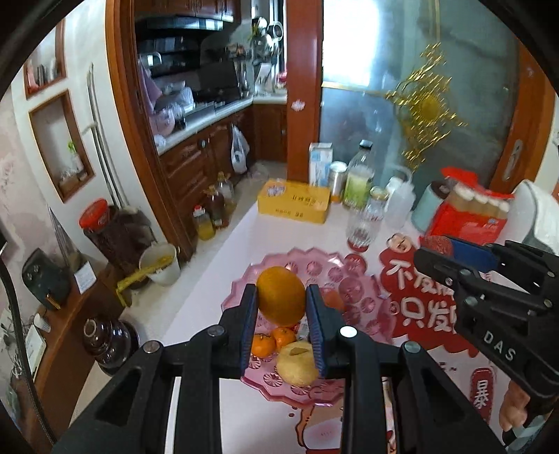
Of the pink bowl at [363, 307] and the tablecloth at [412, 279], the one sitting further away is the tablecloth.
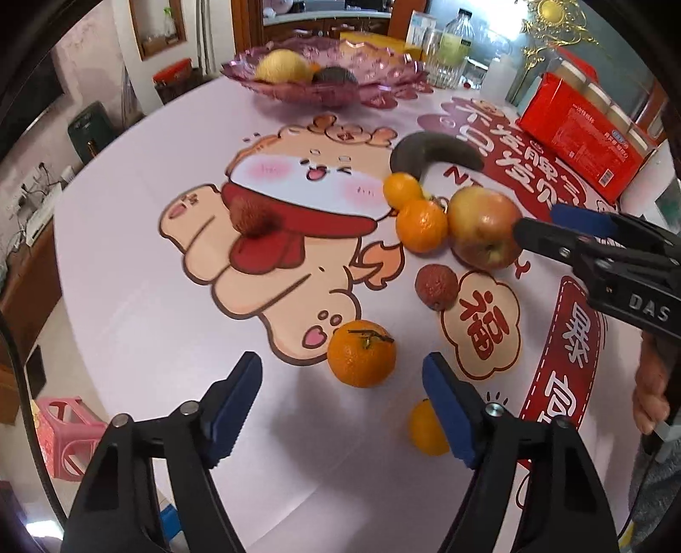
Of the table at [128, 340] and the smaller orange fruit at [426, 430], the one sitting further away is the table.
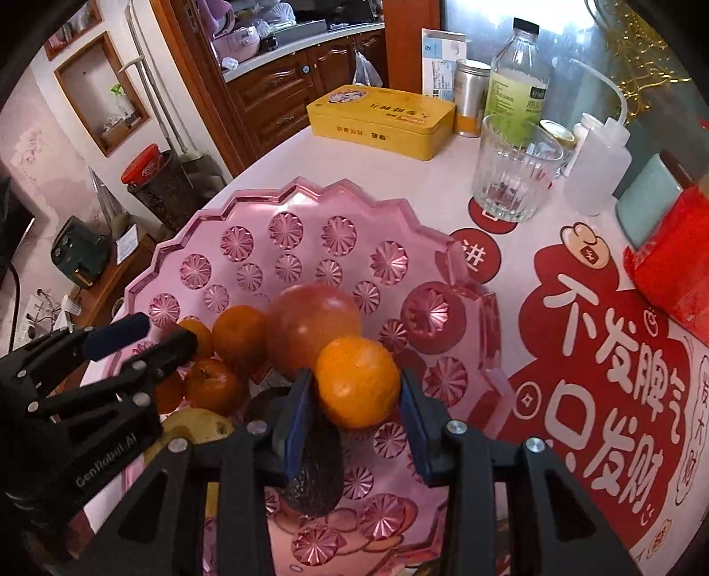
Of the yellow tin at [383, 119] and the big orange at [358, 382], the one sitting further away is the yellow tin.
